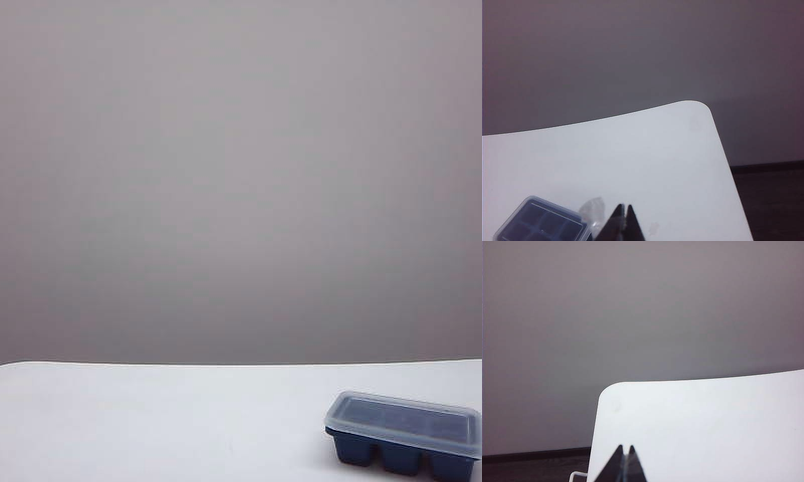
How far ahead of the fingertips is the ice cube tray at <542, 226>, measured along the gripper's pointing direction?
10.6 centimeters more.
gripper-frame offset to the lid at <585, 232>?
Shift 6.2 centimeters to the left, 16.6 centimeters down and 9.3 centimeters forward.
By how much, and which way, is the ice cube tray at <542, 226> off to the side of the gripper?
I'd say 11.9 centimeters to the left.
